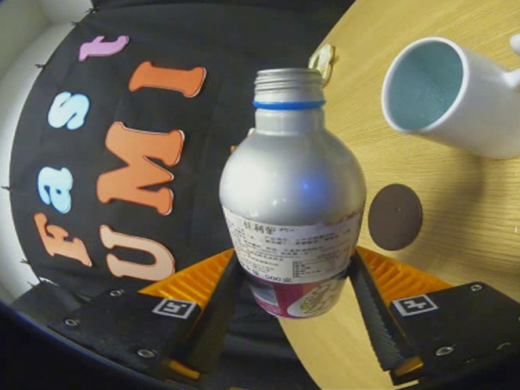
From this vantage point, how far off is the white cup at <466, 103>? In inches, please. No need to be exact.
3 in.
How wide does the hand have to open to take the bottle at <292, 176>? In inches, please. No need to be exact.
2 in.
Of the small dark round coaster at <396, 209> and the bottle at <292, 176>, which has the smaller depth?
The bottle.
